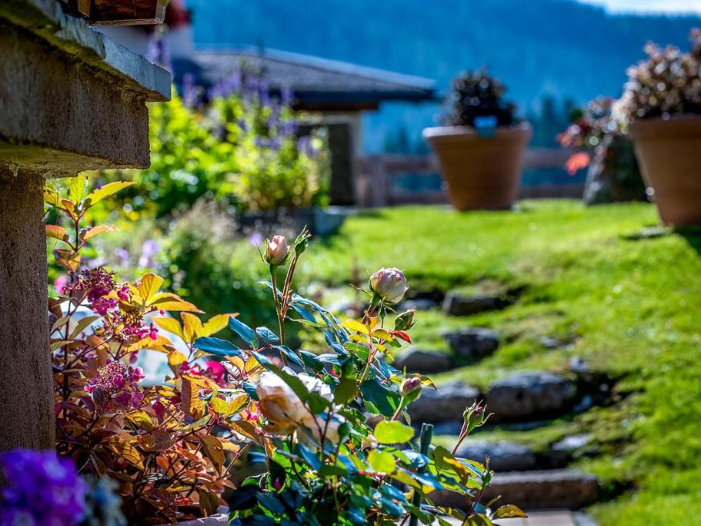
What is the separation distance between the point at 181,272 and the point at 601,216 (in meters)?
4.40

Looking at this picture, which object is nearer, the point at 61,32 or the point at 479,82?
the point at 61,32

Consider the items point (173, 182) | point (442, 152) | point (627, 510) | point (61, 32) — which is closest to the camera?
point (61, 32)

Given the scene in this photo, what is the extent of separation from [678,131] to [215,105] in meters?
5.68

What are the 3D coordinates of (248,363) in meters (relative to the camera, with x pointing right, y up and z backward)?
(-0.15, -0.14, -1.21)

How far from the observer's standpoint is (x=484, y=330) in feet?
15.5

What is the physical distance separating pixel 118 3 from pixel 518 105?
8393 millimetres

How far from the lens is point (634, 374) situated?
4.00 m

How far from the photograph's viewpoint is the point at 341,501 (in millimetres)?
961

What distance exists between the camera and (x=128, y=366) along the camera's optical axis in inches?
53.2

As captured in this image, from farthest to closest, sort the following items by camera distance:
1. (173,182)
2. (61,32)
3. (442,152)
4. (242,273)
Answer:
1. (442,152)
2. (173,182)
3. (242,273)
4. (61,32)

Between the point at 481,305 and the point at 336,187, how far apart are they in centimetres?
512

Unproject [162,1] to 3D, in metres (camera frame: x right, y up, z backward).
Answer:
(-0.28, 0.39, -1.26)

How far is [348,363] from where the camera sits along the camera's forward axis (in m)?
0.94

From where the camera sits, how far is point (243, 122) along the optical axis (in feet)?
28.6

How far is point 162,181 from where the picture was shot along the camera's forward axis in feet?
21.9

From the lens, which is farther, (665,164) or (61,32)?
(665,164)

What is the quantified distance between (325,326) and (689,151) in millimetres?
4825

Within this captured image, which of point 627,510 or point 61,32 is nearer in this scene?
point 61,32

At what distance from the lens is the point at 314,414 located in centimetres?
88

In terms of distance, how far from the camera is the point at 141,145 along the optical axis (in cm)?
118

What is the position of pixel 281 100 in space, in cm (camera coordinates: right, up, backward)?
(-123, 289, -1502)

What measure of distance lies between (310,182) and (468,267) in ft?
8.29
